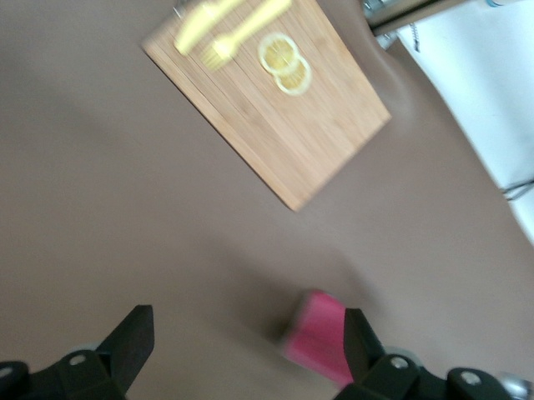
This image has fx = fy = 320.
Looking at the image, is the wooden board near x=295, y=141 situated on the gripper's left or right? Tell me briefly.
right
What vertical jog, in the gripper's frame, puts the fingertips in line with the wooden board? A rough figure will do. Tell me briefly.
A correction of 131 mm up.
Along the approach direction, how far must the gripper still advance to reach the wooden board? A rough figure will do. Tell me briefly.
370 mm forward.
